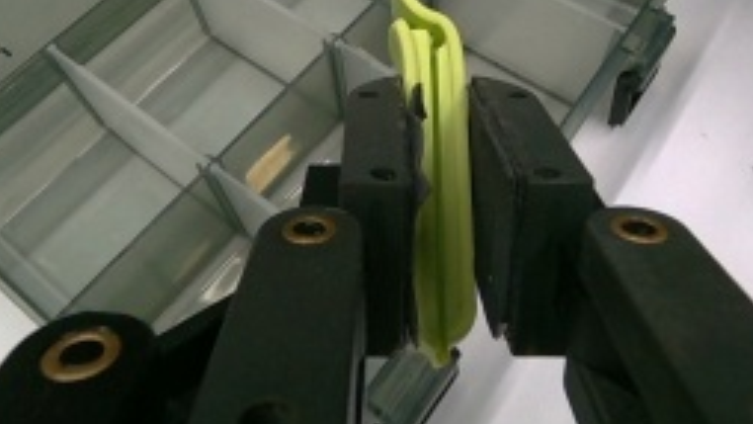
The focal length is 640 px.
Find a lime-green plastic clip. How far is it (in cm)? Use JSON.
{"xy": [428, 48], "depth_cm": 10.5}
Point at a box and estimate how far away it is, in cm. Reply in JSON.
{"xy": [87, 40], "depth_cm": 19.0}
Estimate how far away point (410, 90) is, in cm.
10.4
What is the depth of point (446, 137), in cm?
10.0
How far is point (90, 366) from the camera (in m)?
0.057
